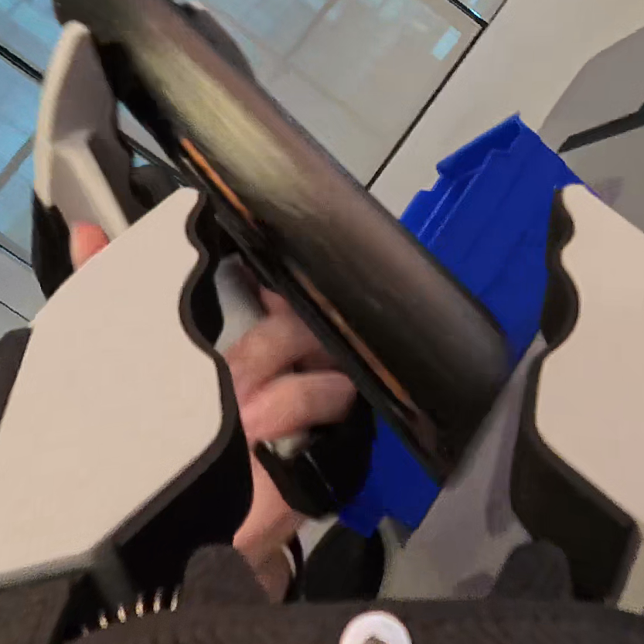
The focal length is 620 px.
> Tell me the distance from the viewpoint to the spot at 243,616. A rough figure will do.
I'd estimate 6 cm.
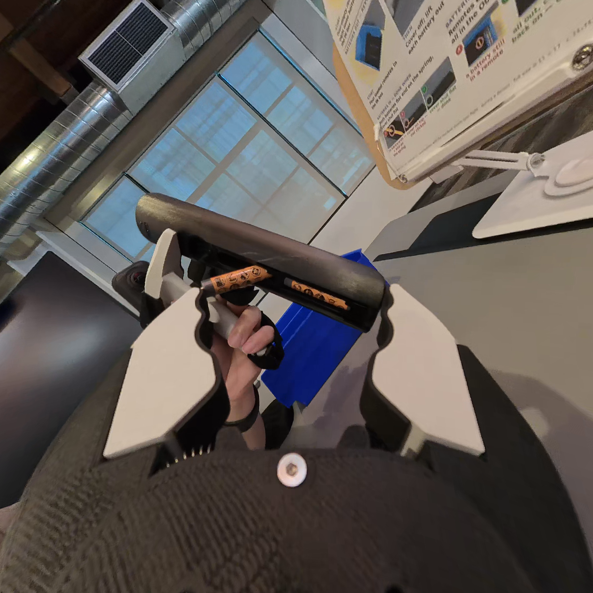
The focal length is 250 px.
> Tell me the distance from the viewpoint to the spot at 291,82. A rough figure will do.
I'd estimate 296 cm.
